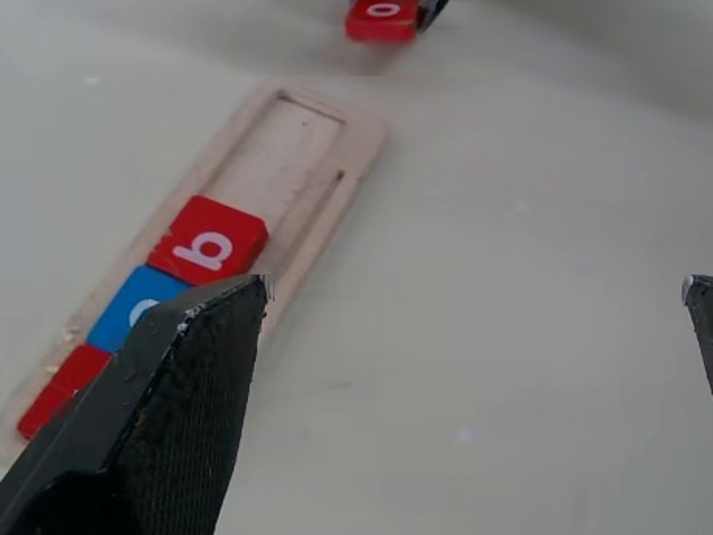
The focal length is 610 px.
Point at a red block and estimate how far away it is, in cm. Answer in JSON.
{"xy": [213, 241], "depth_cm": 20.5}
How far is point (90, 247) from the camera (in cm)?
20.1
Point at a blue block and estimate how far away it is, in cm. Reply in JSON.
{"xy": [148, 287], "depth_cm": 19.5}
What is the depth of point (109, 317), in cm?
18.8
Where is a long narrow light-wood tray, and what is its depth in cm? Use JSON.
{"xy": [289, 163], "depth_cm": 23.0}
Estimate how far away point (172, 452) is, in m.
0.07
